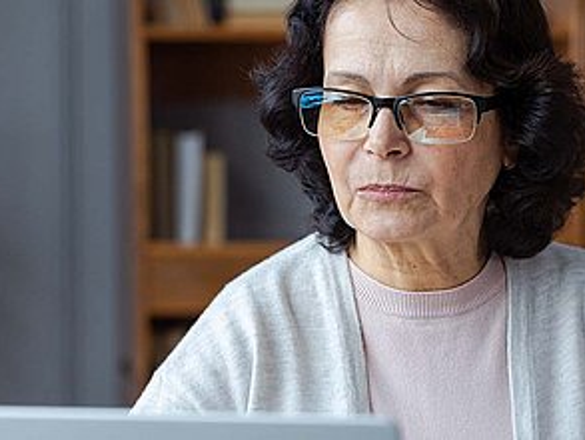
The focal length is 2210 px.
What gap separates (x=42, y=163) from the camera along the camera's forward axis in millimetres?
5046

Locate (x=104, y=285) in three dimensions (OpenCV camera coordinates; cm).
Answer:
(-43, 15, 509)

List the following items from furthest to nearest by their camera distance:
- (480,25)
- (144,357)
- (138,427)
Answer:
(144,357)
(480,25)
(138,427)

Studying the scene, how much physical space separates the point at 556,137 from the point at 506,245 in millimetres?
102

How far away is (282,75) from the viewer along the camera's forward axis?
187cm

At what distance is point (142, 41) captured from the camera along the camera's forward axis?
468cm

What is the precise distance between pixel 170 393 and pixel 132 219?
319 centimetres

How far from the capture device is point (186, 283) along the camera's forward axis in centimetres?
481

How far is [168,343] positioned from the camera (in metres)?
4.86

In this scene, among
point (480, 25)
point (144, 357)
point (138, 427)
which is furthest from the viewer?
point (144, 357)

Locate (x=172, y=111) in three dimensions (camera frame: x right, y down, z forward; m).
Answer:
(-0.27, -0.25, 5.05)

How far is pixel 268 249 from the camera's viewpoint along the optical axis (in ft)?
15.8

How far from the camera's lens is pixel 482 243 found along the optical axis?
6.12ft

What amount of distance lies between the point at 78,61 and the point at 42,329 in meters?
0.63

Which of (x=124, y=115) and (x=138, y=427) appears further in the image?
(x=124, y=115)

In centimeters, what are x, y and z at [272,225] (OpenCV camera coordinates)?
(-5, 1, 514)

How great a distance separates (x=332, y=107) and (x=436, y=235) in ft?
0.44

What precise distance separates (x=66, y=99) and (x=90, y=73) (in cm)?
8

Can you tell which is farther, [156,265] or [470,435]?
[156,265]

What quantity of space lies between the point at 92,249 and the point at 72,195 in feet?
0.43

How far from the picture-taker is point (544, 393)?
1.78 meters

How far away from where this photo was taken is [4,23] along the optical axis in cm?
500

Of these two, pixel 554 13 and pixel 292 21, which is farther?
pixel 554 13
